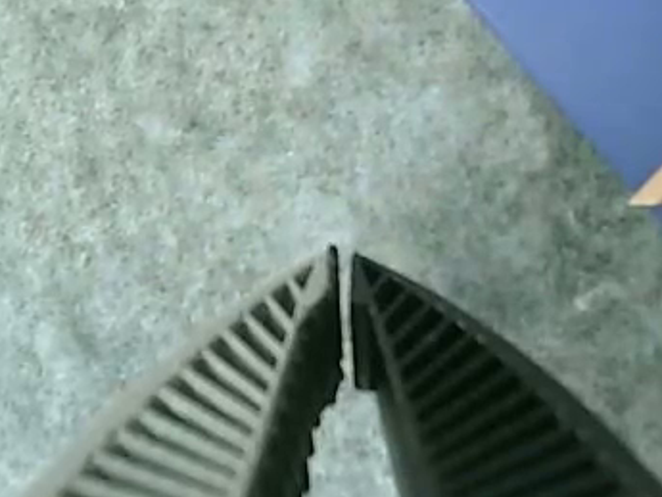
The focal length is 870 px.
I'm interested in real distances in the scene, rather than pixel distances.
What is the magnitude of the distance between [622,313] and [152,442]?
0.071 m

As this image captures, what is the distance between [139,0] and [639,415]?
0.106 meters

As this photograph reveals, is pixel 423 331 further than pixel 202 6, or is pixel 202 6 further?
pixel 202 6

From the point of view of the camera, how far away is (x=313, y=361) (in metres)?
0.112

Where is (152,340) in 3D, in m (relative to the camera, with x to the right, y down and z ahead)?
(-0.030, 0.015, 0.153)

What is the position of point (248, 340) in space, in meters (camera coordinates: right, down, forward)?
(-0.010, 0.011, 0.109)

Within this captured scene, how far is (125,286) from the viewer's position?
6.07 inches

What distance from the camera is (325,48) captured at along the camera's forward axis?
0.142 m

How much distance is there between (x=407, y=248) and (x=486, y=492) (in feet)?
0.188

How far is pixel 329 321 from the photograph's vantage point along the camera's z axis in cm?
12.1

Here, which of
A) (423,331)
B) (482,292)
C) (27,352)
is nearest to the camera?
(423,331)

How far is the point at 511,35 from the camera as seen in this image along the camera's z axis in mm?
128

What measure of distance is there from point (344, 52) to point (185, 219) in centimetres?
3.9

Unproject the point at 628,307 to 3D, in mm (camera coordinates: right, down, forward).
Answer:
(44, 9, 127)

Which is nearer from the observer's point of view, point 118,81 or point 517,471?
point 517,471

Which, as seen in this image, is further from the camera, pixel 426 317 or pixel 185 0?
pixel 185 0

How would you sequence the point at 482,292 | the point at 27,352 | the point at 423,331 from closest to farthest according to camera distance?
the point at 423,331 → the point at 482,292 → the point at 27,352

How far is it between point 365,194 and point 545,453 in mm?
61

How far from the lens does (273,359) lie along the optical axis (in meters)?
0.105

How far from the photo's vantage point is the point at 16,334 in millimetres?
161

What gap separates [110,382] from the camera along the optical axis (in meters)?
0.156

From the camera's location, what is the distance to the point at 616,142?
12.2cm

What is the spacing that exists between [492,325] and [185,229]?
0.054 metres
